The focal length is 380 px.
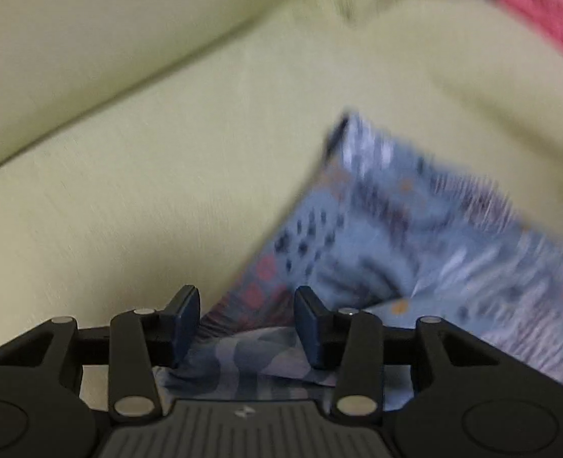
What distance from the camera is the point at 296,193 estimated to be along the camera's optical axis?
9.06 inches

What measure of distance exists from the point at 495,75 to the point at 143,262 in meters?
0.400

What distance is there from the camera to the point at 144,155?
237 mm

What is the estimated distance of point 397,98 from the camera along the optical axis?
30.1cm

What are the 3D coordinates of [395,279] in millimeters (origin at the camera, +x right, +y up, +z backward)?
(60, -27, -192)

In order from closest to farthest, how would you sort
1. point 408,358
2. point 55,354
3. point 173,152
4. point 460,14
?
point 55,354 < point 408,358 < point 173,152 < point 460,14

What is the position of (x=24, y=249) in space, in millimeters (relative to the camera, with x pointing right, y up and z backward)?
(-151, -14, -188)

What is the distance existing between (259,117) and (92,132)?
12.3cm

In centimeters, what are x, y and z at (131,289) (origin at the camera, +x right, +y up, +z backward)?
(-7.8, -3.2, -18.6)

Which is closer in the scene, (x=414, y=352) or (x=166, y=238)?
(x=414, y=352)

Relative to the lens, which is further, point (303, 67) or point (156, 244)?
point (303, 67)

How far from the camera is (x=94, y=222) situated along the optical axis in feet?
0.672

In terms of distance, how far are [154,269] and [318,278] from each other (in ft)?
0.283

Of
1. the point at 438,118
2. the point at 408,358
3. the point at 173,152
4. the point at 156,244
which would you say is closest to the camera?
the point at 408,358

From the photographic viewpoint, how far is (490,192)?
203mm

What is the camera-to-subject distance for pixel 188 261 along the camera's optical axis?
19.8 centimetres

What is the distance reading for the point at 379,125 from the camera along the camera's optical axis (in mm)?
277

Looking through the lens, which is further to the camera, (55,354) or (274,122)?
(274,122)

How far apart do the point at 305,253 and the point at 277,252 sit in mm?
14

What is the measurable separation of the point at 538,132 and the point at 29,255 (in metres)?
0.437

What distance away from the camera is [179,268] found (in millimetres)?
196

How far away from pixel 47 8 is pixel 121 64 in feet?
0.239

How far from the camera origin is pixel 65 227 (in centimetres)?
20.0
